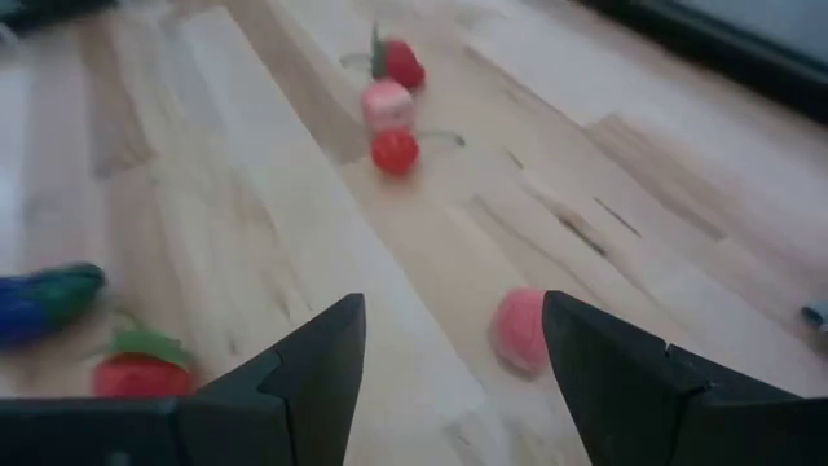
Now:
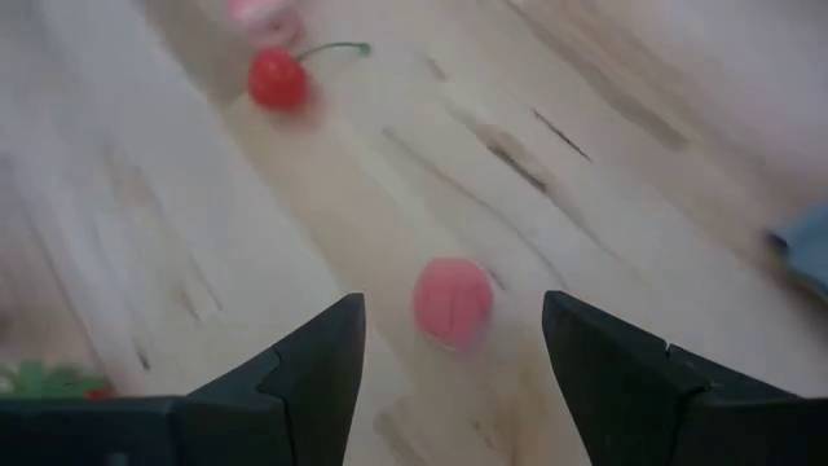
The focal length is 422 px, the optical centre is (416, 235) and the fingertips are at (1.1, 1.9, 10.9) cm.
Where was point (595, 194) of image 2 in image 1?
[648, 263]
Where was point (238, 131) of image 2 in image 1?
[350, 185]
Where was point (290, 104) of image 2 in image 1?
[400, 169]
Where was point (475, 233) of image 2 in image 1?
[545, 280]
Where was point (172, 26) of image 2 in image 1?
[308, 110]
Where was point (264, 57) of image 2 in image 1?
[388, 132]
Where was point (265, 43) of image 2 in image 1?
[387, 125]
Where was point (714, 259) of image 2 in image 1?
[755, 323]
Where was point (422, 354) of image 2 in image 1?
[494, 371]
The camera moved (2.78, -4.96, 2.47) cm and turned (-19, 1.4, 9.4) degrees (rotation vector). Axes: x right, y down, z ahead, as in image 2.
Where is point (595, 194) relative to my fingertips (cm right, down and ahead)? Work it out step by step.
Same point in image 1: (648, 263)
Lens distortion: small
With the camera's turn undone = (648, 263) rotated by (19, -1.4, -9.4) degrees = (635, 82)
Shift in y = 82 - 194 = -112 px
Pixels from centre = 82 - 235 = -153 px
Depth = (focal length × move down - pixels from centre × move ahead) / shift = (422 × (-4.96) - (-153) × 2.47) / (-112) = (-2093.12 - (-377.91)) / (-112) = -1715.21 / (-112) = 15.3 cm
Right of the camera = (x - centre x) × depth / focal length = (595 - 416) × 15.3 / 422 = 6.5 cm
Down from the camera = (y - centre y) × depth / focal length = (194 - 235) × 15.3 / 422 = -1.5 cm
From the fingertips = (right, down, depth) - fingertips = (6.5, -1.5, 15.3) - (1.1, 1.9, 10.9) = (5.4, -3.4, 4.4) cm
Is that point where the fingertips would close? no
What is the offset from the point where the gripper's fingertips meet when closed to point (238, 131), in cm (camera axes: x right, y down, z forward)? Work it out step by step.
Same point in image 1: (350, 185)
Lens distortion: small
With the camera's turn undone = (350, 185) rotated by (19, -1.4, -9.4) degrees = (312, 46)
Shift in y = 46 - 131 = -85 px
Pixels from centre = 46 - 235 = -189 px
Depth = (focal length × move down - pixels from centre × move ahead) / shift = (422 × (-4.96) - (-189) × 2.47) / (-85) = (-2093.12 - (-466.83)) / (-85) = -1626.29 / (-85) = 19.1 cm
Right of the camera = (x - centre x) × depth / focal length = (238 - 416) × 19.1 / 422 = -8.1 cm
Down from the camera = (y - centre y) × depth / focal length = (131 - 235) × 19.1 / 422 = -4.7 cm
From the fingertips = (right, down, depth) - fingertips = (-8.1, -4.7, 19.1) - (1.1, 1.9, 10.9) = (-9.2, -6.6, 8.2) cm
Is that point where the fingertips would close? no
